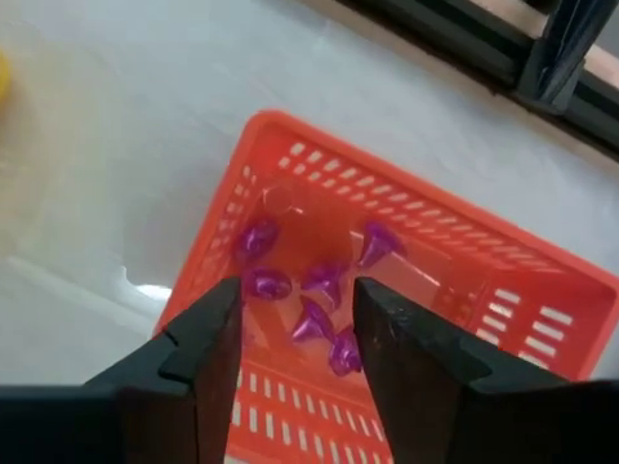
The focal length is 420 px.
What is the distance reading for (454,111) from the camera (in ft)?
0.682

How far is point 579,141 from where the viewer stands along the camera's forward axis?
8.70 inches

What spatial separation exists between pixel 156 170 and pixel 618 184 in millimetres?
230

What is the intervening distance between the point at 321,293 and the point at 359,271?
21 mm

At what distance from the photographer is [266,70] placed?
188 mm

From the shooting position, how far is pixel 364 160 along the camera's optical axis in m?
0.142

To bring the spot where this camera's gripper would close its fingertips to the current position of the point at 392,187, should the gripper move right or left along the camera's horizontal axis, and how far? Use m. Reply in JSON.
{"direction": "right", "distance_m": 0.029}

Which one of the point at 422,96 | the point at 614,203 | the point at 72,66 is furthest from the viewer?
the point at 614,203

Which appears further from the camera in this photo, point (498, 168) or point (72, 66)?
point (498, 168)

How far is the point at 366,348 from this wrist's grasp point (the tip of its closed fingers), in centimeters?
1.9

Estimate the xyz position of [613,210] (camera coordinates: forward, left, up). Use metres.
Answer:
(0.229, -0.155, 0.011)

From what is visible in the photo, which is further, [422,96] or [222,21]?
[422,96]

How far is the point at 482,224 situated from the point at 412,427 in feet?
0.307

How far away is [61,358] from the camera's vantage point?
0.600ft

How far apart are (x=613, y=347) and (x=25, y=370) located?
0.296m

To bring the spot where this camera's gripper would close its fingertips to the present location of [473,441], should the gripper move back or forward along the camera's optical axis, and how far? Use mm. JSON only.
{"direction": "back", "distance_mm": 47}

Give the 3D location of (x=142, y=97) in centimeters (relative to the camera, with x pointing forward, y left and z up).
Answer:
(17.9, 7.4, 6.0)

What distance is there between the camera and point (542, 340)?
7.14 inches

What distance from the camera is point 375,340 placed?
0.094 m

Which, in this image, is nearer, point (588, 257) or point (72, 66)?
point (72, 66)

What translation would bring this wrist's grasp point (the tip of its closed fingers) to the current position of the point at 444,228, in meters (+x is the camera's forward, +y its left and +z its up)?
(0.069, -0.055, 0.020)

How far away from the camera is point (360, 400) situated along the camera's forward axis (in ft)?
0.685

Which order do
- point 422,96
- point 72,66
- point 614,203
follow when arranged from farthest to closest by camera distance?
point 614,203, point 422,96, point 72,66

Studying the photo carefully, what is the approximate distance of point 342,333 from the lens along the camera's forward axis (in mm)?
203

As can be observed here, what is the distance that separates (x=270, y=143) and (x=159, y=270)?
0.270 ft

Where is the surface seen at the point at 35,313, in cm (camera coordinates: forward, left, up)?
(17.9, 12.4, -3.7)

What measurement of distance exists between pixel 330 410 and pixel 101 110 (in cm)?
17.0
